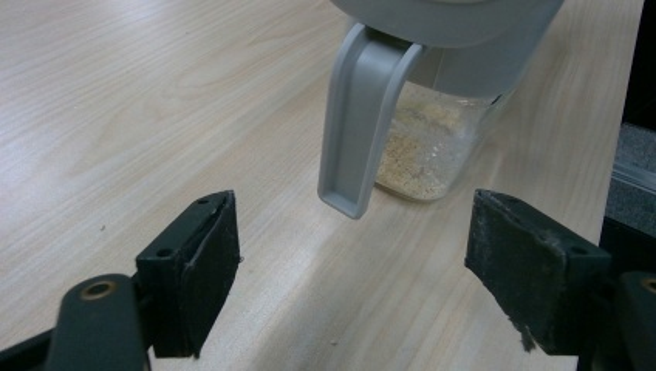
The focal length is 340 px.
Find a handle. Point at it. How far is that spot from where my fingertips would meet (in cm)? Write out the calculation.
Where the fingertips would meet: at (356, 208), depth ~ 11.4 cm
Handle: at (376, 57), depth ~ 10.2 cm
Ahead = object depth - fingertip depth = 10.2 - 11.4 = -1.2 cm
Right of the fingertips ~ 0.5 cm
Down from the fingertips ~ -4.6 cm
Total distance = sqrt(ahead**2 + right**2 + down**2) = sqrt((-1.2)**2 + 0.5**2 + (-4.6)**2) = 4.8 cm
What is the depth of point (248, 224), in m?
0.163
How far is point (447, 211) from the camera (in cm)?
17.5
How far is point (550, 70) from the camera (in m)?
0.269
